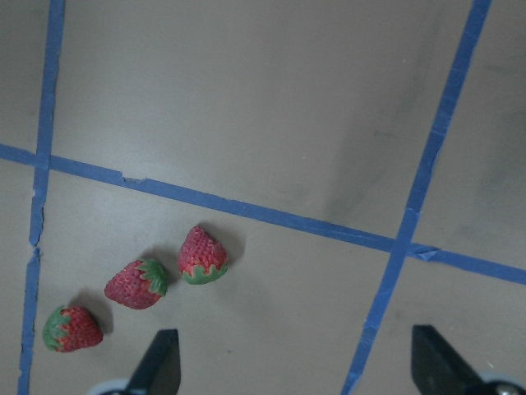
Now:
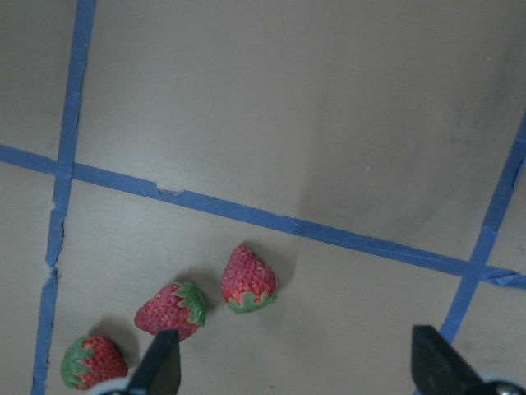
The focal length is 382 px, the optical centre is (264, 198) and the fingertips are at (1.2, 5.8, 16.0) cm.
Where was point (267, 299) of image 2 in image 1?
[216, 271]
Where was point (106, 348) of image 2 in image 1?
[82, 316]
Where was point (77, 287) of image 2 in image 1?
[57, 264]
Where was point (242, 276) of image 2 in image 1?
[193, 252]
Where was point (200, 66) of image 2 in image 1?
[156, 70]
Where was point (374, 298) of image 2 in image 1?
[314, 272]
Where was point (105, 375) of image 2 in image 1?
[81, 339]
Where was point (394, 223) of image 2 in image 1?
[329, 205]
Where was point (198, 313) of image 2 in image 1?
[158, 284]
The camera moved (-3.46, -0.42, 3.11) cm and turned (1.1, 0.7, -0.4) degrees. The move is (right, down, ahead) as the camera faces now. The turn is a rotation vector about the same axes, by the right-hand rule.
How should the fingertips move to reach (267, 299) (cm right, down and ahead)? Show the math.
Same point in image 1: (216, 271)
Lens distortion: small
Corrected for the turn = (216, 271) rotated by (-1.1, -0.7, 0.4) degrees = (211, 278)
Shift in x = 211 - 267 = -56 px
Pixels from centre = 211 - 264 = -53 px
Depth = (focal length × move right - pixels from centre × move ahead) / shift = (382 × (-3.46) - (-53) × 3.11) / (-56) = (-1321.72 - (-164.83)) / (-56) = -1156.89 / (-56) = 20.7 cm
Right of the camera = (x - centre x) × depth / focal length = (267 - 264) × 20.7 / 382 = 0.2 cm
Down from the camera = (y - centre y) × depth / focal length = (299 - 198) × 20.7 / 382 = 5.5 cm
From the fingertips = (right, down, depth) - fingertips = (0.2, 5.5, 20.7) - (1.2, 5.8, 16.0) = (-1.0, -0.3, 4.7) cm
Is that point where the fingertips would close? no
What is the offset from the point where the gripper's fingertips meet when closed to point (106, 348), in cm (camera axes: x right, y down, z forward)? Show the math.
Same point in image 1: (82, 316)
Lens distortion: small
Corrected for the turn = (82, 316) rotated by (-1.1, -0.7, 0.4) degrees = (74, 324)
Shift in x = 74 - 106 = -32 px
Pixels from centre = 74 - 264 = -190 px
Depth = (focal length × move right - pixels from centre × move ahead) / shift = (382 × (-3.46) - (-190) × 3.11) / (-32) = (-1321.72 - (-590.9)) / (-32) = -730.82 / (-32) = 22.8 cm
Right of the camera = (x - centre x) × depth / focal length = (106 - 264) × 22.8 / 382 = -9.4 cm
Down from the camera = (y - centre y) × depth / focal length = (348 - 198) × 22.8 / 382 = 9.0 cm
From the fingertips = (right, down, depth) - fingertips = (-9.4, 9.0, 22.8) - (1.2, 5.8, 16.0) = (-10.6, 3.2, 6.8) cm
Is that point where the fingertips would close? no
